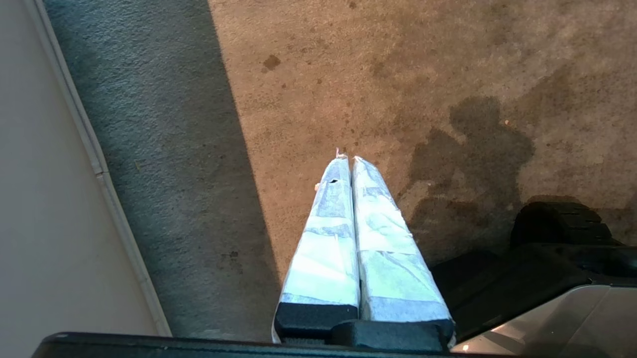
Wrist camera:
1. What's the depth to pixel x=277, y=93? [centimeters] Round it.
About 49 centimeters.
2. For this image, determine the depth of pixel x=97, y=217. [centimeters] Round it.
About 35 centimeters.
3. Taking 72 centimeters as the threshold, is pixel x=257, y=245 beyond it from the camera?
Nope.
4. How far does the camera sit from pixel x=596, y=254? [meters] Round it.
About 0.33 meters.
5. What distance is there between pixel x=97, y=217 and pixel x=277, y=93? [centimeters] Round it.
About 29 centimeters.
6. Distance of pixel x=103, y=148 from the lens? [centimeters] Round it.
About 53 centimeters.
